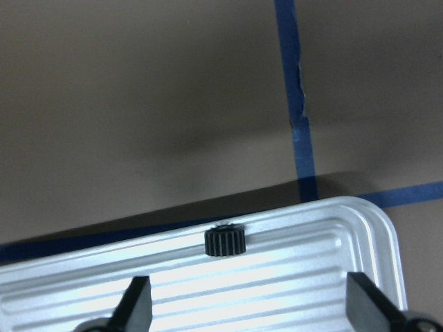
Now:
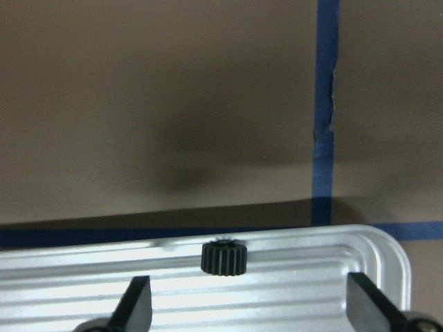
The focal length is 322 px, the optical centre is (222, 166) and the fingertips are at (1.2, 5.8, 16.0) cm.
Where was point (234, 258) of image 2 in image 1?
[232, 240]
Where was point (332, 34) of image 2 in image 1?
[292, 32]
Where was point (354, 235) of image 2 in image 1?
[341, 207]
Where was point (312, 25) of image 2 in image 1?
[273, 27]
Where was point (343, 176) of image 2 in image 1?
[323, 155]
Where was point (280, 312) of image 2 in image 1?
[285, 287]
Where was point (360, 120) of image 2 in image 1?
[330, 103]
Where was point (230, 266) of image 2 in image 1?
[230, 247]
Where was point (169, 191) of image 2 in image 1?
[171, 189]
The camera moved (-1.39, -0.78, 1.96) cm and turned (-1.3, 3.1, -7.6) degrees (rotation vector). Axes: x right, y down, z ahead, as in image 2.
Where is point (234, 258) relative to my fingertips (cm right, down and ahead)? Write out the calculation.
Same point in image 1: (232, 240)
Lens distortion: small
Without the rotation = (232, 240) rotated by (1.3, -3.1, 7.6) degrees = (205, 232)
Parallax in x = 205 - 234 = -29 px
Pixels from centre = 205 - 222 = -17 px
Depth = (focal length * move right - pixels from centre * move ahead) / parallax = (322 * (-1.39) - (-17) * 1.96) / (-29) = (-447.58 - (-33.32)) / (-29) = -414.26 / (-29) = 14.3 cm
Right of the camera = (x - centre x) * depth / focal length = (234 - 222) * 14.3 / 322 = 0.5 cm
Down from the camera = (y - centre y) * depth / focal length = (258 - 166) * 14.3 / 322 = 4.1 cm
From the fingertips = (right, down, depth) - fingertips = (0.5, 4.1, 14.3) - (1.2, 5.8, 16.0) = (-0.7, -1.7, -1.7) cm
Between the fingers? no
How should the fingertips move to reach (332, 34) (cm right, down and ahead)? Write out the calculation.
Same point in image 1: (292, 32)
Lens distortion: small
Without the rotation = (292, 32) rotated by (1.3, -3.1, 7.6) degrees = (292, 34)
Parallax in x = 292 - 332 = -40 px
Pixels from centre = 292 - 222 = 70 px
Depth = (focal length * move right - pixels from centre * move ahead) / parallax = (322 * (-1.39) - 70 * 1.96) / (-40) = (-447.58 - 137.2) / (-40) = -584.78 / (-40) = 14.6 cm
Right of the camera = (x - centre x) * depth / focal length = (332 - 222) * 14.6 / 322 = 5.0 cm
Down from the camera = (y - centre y) * depth / focal length = (34 - 166) * 14.6 / 322 = -6.0 cm
From the fingertips = (right, down, depth) - fingertips = (5.0, -6.0, 14.6) - (1.2, 5.8, 16.0) = (3.8, -11.8, -1.4) cm
Between the fingers? no
